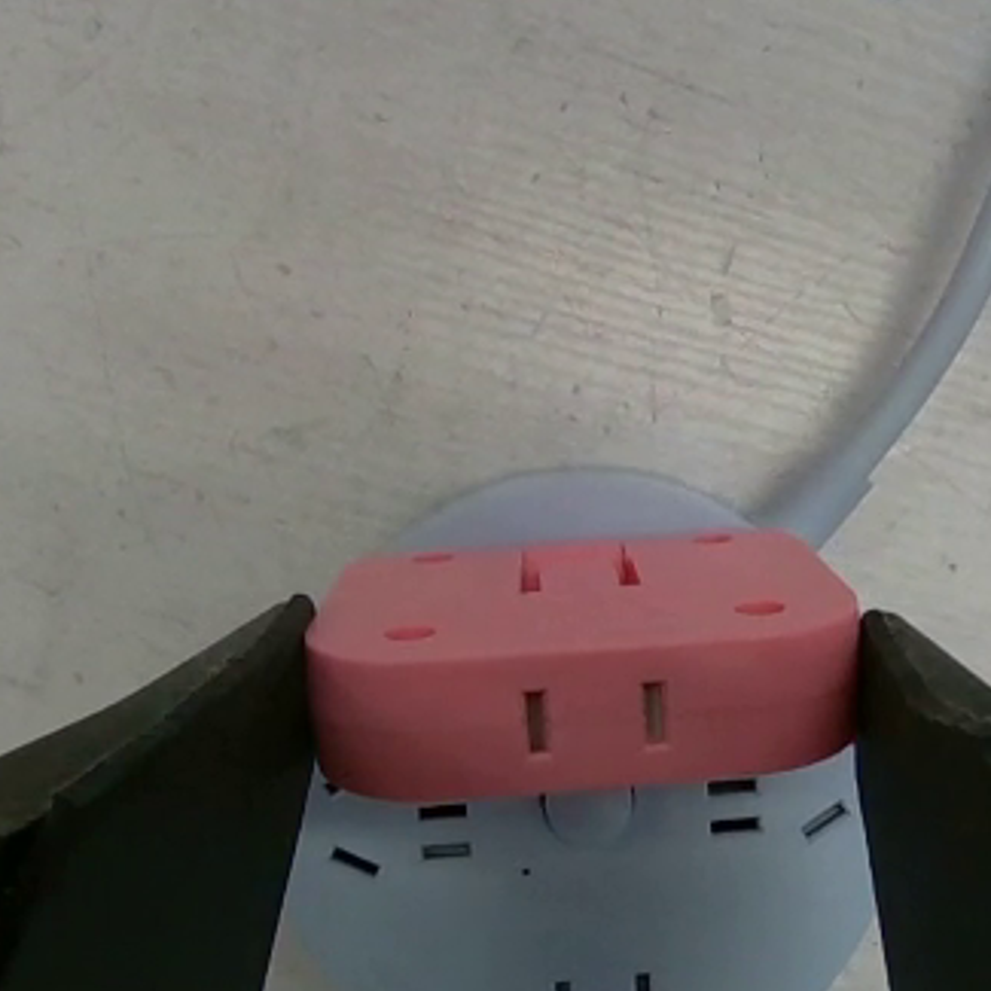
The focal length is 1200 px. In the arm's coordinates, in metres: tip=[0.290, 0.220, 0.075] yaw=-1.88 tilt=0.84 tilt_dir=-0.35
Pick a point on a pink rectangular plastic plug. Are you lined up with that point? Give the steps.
Pink rectangular plastic plug: at (577, 651)
Going straight down, the gripper lands at: (587, 641)
Error right in the picture ≈ -0.002 m
Error up in the picture ≈ 0.003 m
Picture right, in the arm's axes = (cos(yaw), sin(yaw)) = (cos(-1.88), sin(-1.88)) = (-0.304, -0.953)
Picture up, in the arm's axes = (-sin(yaw), cos(yaw)) = (0.953, -0.304)
Move = error right × picture right + error up × picture up = -0.002 × (-0.304, -0.953) + 0.003 × (0.953, -0.304) = (0.003, 0.001) m
New position = tip + move = (0.290, 0.220) + (0.003, 0.001) = (0.293, 0.221) m
Length of the move = √(0.003² + 0.001²) = 0.003 m
Lined up (within 0.02 m)? 0.003 < 0.02, so yes
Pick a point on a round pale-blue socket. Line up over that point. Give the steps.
Round pale-blue socket: at (684, 955)
Going straight down, the gripper lands at: (587, 641)
Error right in the picture ≈ 0.015 m
Error up in the picture ≈ -0.058 m
Picture right, in the arm's axes = (cos(yaw), sin(yaw)) = (cos(-1.88), sin(-1.88)) = (-0.304, -0.953)
Picture up, in the arm's axes = (-sin(yaw), cos(yaw)) = (0.953, -0.304)
Move = error right × picture right + error up × picture up = 0.015 × (-0.304, -0.953) + (-0.058) × (0.953, -0.304) = (-0.060, 0.003) m
New position = tip + move = (0.290, 0.220) + (-0.060, 0.003) = (0.230, 0.223) m
Length of the move = √((-0.060)² + 0.003²) = 0.060 m
Lined up before the move (within 0.02 m)? 0.060 ≥ 0.02, so no
